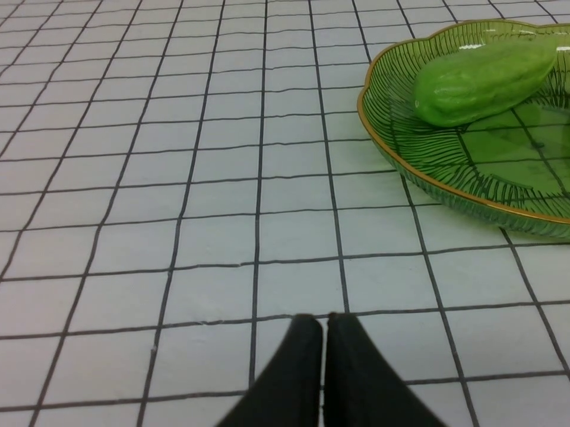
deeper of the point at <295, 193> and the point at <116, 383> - The point at <295, 193>.
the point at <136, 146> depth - 40 cm.
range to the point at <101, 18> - 59 cm.
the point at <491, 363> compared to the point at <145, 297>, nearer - The point at <491, 363>.
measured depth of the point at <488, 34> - 42 cm.
